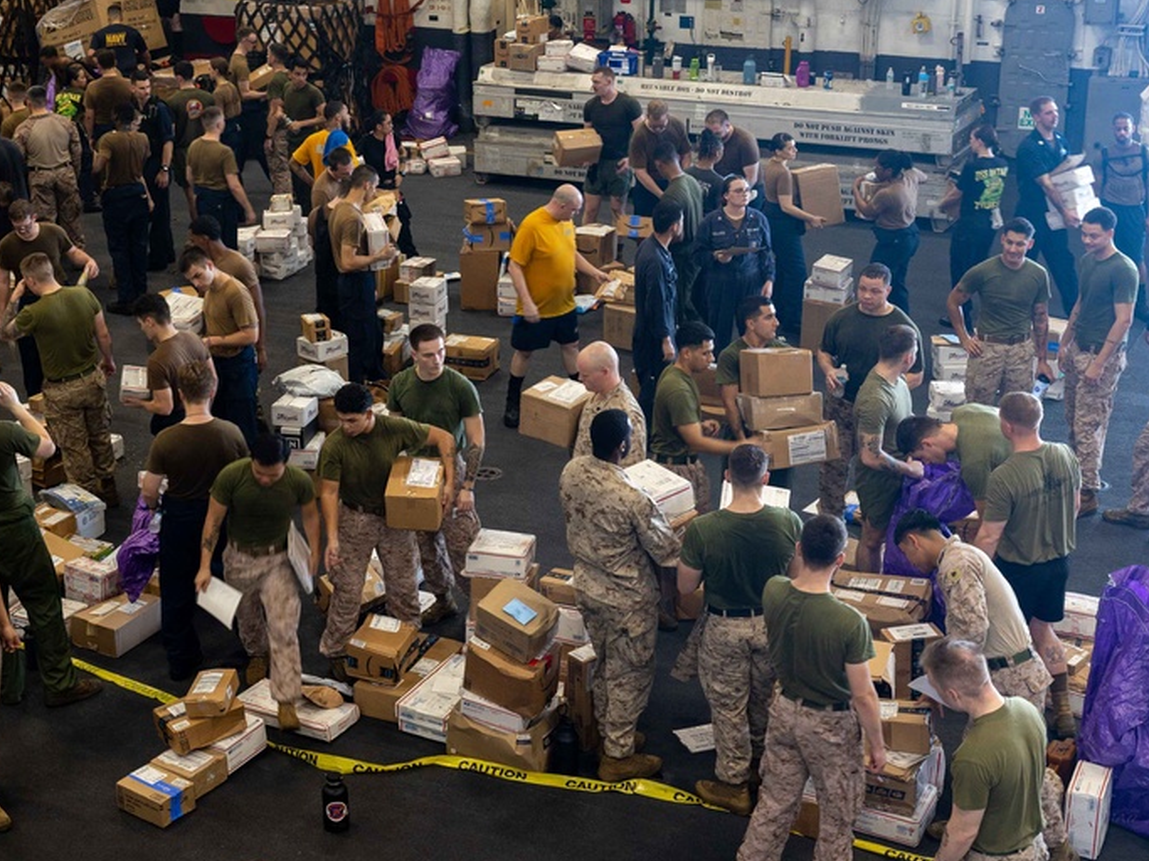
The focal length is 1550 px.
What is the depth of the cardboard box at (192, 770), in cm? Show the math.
Edges: (150, 764), (227, 764)
Physical size ≈ 36.8 cm
Size in pixels = 227 − 150 = 77 px
Distance = focal length × physical size / size in pixels = 1550 × 36.8 / 77 = 740.8 cm
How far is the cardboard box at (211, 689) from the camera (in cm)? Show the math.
Edges: (183, 703), (241, 703)
Physical size ≈ 28.5 cm
Size in pixels = 241 − 183 = 58 px
Distance = focal length × physical size / size in pixels = 1550 × 28.5 / 58 = 761.6 cm
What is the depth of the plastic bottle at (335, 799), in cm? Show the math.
Edges: (333, 773), (337, 833)
Physical size ≈ 27.7 cm
Size in pixels = √((337 − 333)² + (833 − 773)²) = 60 px
Distance = focal length × physical size / size in pixels = 1550 × 27.7 / 60 = 715.6 cm
